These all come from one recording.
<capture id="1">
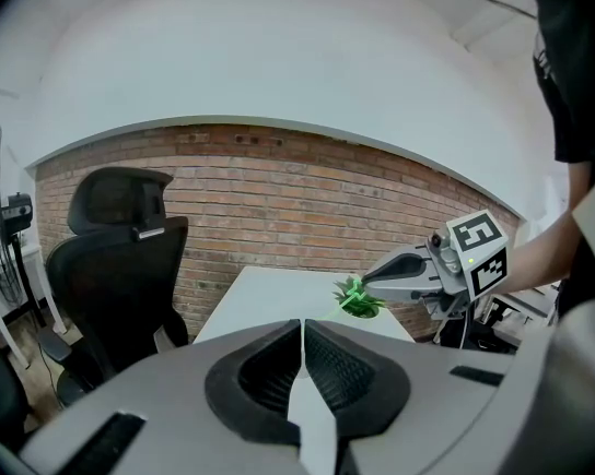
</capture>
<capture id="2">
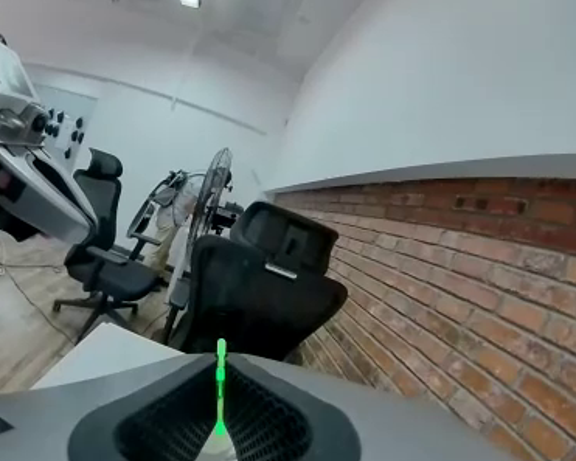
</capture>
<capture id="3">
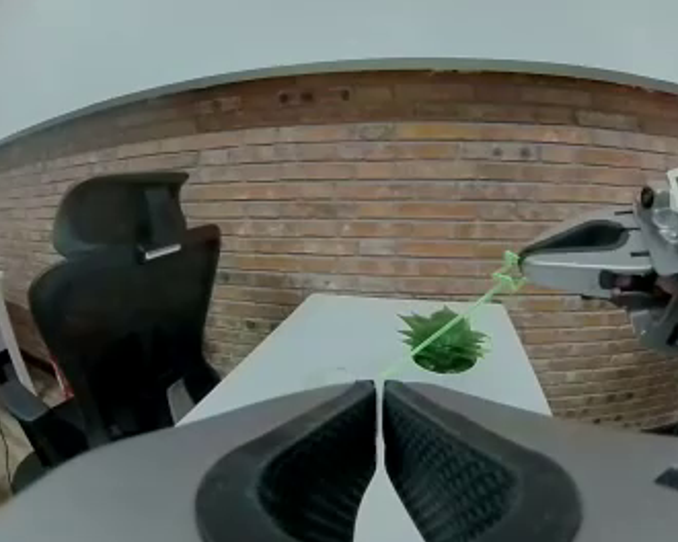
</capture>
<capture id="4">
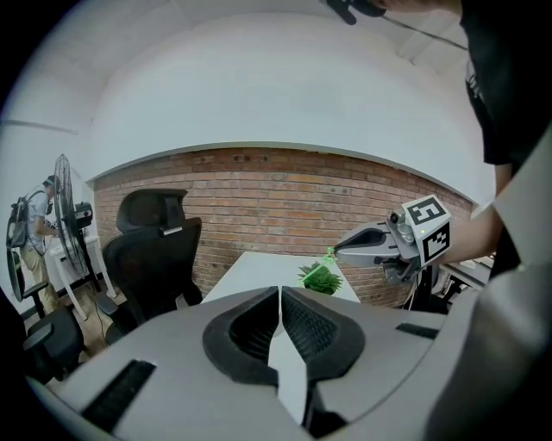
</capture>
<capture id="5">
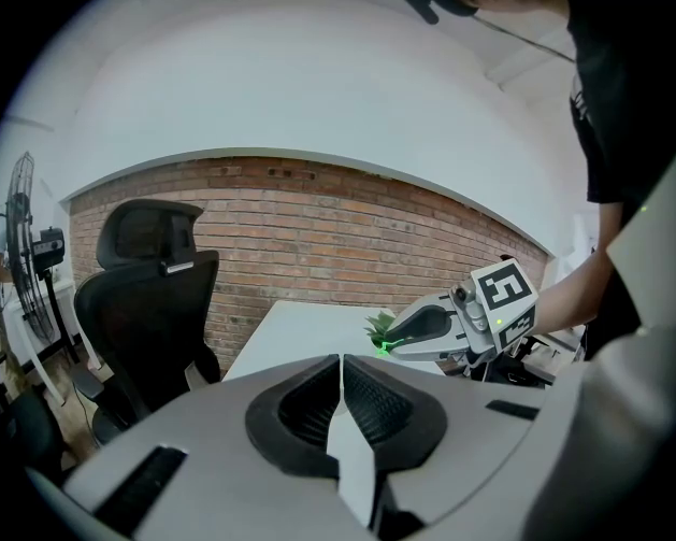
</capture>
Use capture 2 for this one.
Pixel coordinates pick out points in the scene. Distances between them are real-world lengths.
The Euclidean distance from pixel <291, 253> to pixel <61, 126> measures five hundred eighty-five centimetres.
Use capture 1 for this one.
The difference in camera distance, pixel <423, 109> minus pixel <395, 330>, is nineteen centimetres.
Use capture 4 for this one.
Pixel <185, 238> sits fifty-eight centimetres from the camera.
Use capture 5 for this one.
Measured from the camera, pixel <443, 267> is ninety-four centimetres away.
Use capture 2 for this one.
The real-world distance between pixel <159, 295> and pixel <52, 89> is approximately four hundred ninety centimetres.
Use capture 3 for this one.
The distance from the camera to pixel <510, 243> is eighty-six centimetres.
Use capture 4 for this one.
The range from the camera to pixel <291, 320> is nine centimetres.
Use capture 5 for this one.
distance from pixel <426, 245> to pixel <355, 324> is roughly sixty-two centimetres
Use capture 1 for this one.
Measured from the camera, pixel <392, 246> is ninety-two centimetres away.
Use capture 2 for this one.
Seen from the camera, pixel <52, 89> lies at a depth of two hundred seventy-nine centimetres.
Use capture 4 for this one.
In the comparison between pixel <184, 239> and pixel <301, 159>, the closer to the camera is pixel <184, 239>.
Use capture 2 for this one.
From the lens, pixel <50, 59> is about one hundred eighty-eight centimetres away.
